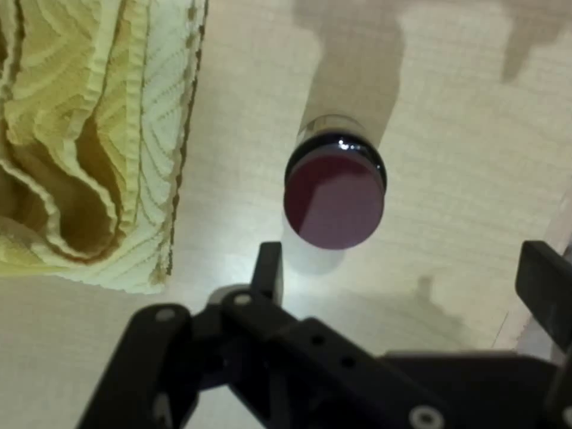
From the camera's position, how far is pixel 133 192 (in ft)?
0.813

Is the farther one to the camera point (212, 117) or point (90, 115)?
point (212, 117)

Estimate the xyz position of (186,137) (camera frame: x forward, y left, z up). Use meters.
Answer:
(0.260, 0.057, 0.045)

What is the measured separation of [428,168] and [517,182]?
0.180 ft

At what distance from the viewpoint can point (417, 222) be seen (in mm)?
266

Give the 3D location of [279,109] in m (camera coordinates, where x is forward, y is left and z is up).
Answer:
(0.250, 0.003, 0.060)

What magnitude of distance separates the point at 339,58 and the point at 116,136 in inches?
5.01

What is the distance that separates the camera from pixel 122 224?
0.250 metres

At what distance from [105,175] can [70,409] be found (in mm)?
198

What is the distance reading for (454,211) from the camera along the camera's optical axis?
0.262m

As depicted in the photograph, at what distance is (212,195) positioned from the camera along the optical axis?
0.890 ft

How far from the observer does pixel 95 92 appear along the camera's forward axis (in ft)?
0.756

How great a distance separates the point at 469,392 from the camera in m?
0.083

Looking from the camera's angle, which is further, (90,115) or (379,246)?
(379,246)

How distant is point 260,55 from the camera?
0.793 feet

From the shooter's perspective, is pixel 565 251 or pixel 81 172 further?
pixel 565 251

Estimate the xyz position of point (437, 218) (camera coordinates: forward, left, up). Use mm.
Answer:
(264, -94, -2)

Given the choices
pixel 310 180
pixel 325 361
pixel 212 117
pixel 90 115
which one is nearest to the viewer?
pixel 325 361

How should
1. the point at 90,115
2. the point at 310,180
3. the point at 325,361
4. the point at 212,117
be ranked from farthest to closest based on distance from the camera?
the point at 212,117 → the point at 90,115 → the point at 310,180 → the point at 325,361

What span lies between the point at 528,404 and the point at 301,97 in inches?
7.87

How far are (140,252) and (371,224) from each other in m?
0.148

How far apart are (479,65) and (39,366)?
35.1cm

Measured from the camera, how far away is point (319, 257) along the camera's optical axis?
0.918ft
